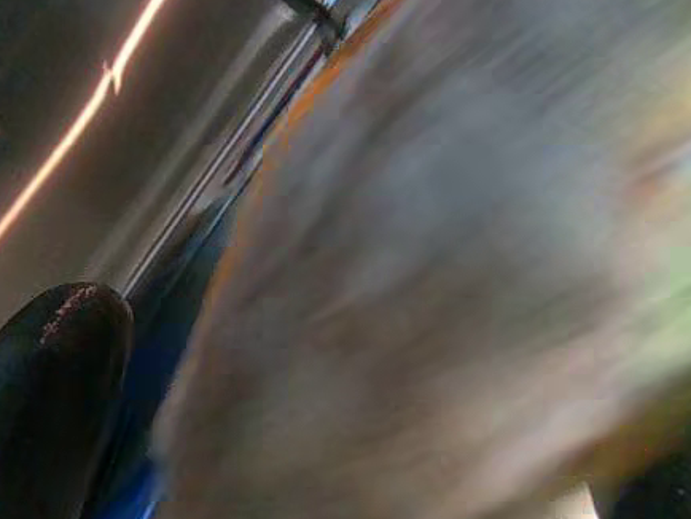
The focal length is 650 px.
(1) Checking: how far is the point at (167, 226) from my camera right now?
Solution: approximately 35.7 cm
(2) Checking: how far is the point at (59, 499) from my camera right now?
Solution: approximately 7.1 cm
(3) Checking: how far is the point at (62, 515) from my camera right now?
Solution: approximately 7.2 cm
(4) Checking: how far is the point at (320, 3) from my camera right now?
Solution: approximately 36.0 cm
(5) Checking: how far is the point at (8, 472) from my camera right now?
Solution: approximately 6.1 cm
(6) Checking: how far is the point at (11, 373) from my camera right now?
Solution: approximately 6.7 cm
